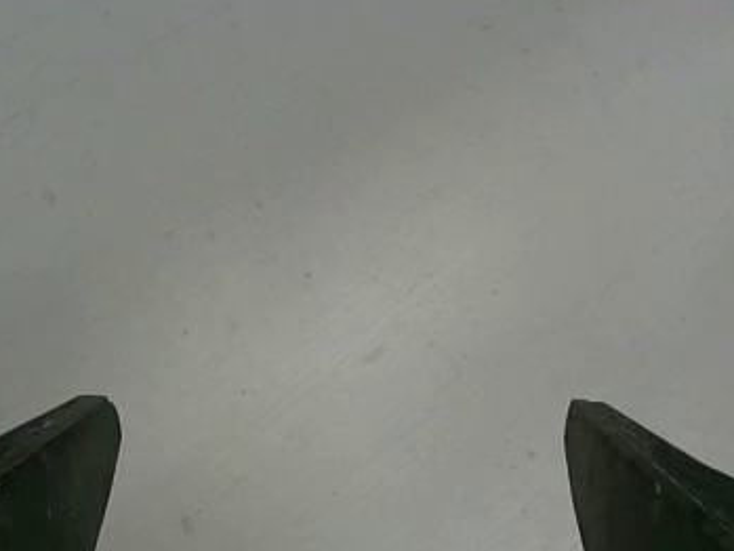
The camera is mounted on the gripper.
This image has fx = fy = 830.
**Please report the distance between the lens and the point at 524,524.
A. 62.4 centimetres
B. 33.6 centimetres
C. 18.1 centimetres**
B. 33.6 centimetres

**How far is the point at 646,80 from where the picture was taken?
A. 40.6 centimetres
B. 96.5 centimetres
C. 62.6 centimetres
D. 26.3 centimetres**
A. 40.6 centimetres

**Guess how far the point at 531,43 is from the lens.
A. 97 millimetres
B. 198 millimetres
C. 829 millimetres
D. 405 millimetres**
D. 405 millimetres

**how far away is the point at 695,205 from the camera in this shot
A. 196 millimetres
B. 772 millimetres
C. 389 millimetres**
C. 389 millimetres

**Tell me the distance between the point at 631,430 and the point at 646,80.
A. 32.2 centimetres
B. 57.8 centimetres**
A. 32.2 centimetres

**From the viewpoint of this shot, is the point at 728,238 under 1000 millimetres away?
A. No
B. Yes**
B. Yes

